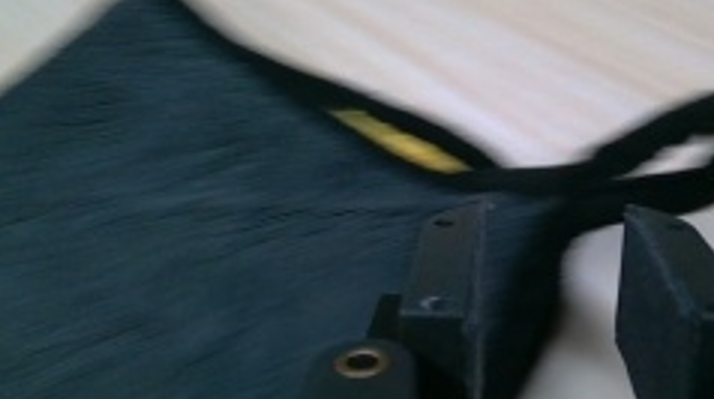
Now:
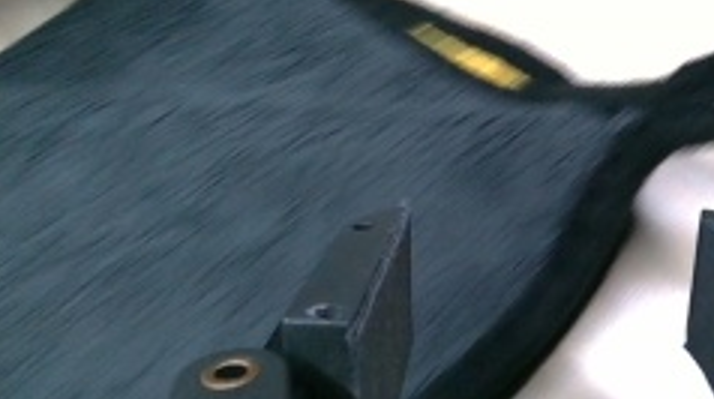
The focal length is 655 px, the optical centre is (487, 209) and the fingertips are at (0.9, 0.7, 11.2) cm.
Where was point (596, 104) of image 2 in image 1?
[523, 187]
